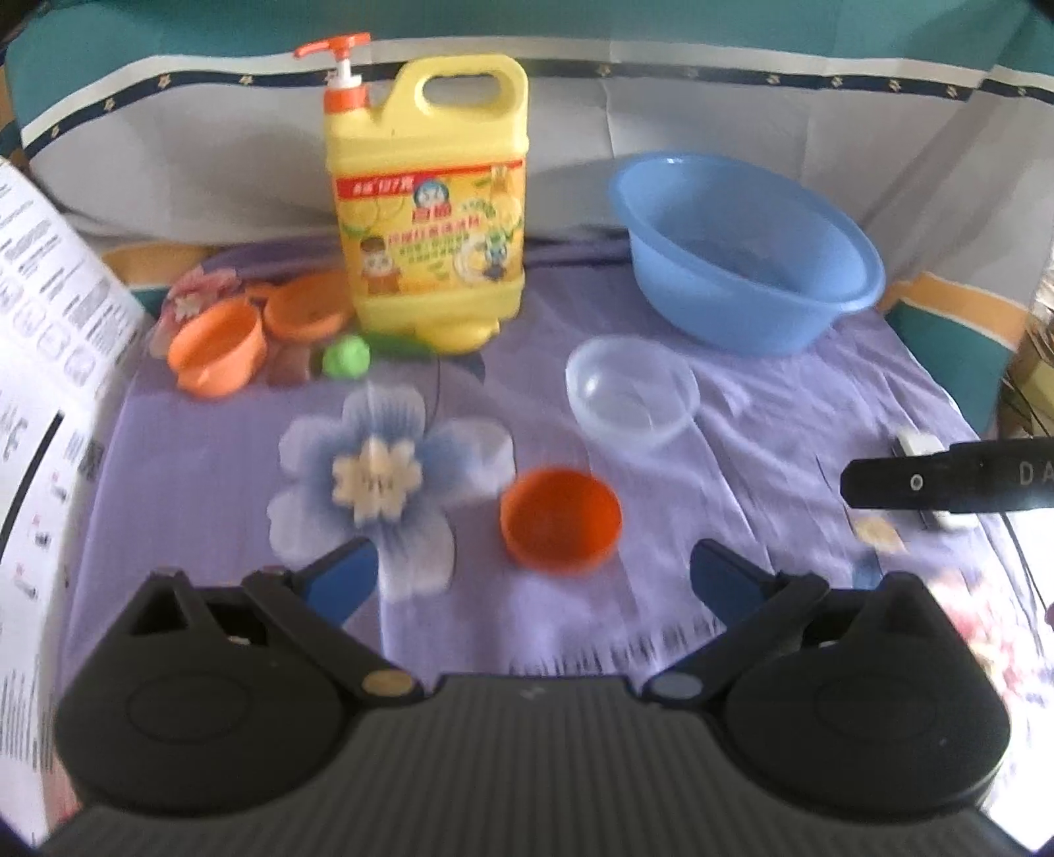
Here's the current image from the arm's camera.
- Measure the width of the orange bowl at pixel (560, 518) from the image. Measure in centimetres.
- 6.6cm
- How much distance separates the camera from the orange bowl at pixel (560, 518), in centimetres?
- 28.0cm
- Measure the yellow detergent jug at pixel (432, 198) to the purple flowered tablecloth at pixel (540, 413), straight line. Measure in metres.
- 0.176m
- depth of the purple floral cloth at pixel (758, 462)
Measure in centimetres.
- 32.6cm
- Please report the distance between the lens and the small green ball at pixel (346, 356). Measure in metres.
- 0.355m
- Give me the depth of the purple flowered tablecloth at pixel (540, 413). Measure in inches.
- 13.8in
